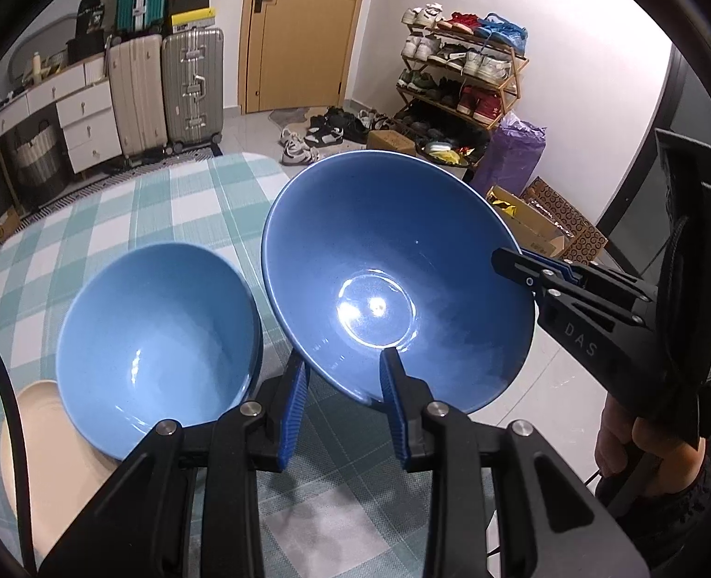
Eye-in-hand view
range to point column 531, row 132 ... 45.3 inches
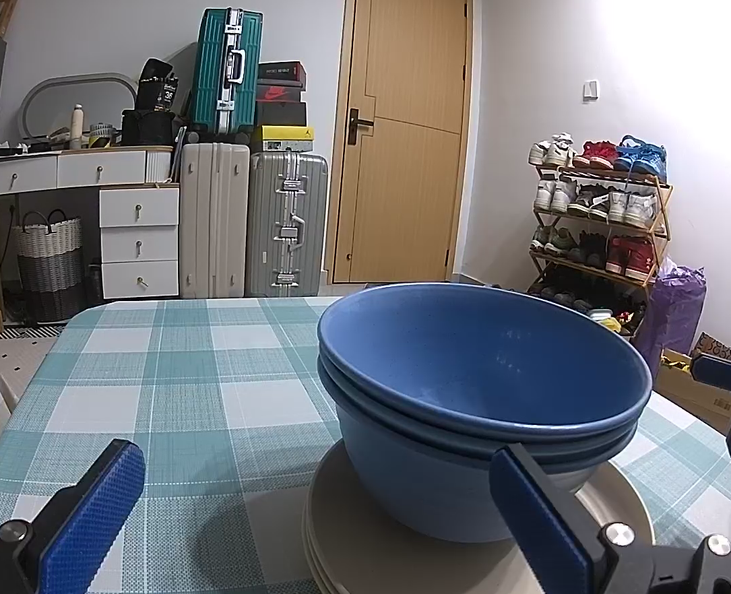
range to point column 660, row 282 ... 61.9 inches
